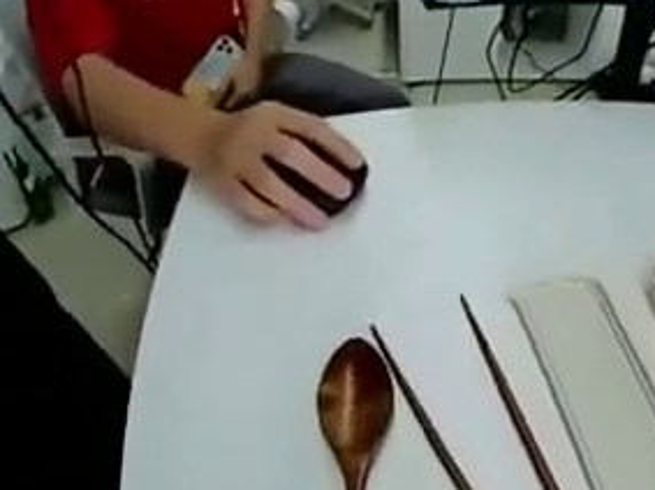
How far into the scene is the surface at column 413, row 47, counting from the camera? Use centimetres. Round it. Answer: Looks like 197 centimetres.
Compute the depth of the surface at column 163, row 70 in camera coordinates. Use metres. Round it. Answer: 0.83 metres or so.
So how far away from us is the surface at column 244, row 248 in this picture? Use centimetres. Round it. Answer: About 36 centimetres from the camera.
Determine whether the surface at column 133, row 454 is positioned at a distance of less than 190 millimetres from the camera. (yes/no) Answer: no
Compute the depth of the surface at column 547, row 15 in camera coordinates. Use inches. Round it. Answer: Depth: 86 inches.
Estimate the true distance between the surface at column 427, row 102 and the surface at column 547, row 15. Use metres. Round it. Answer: About 0.96 metres apart.
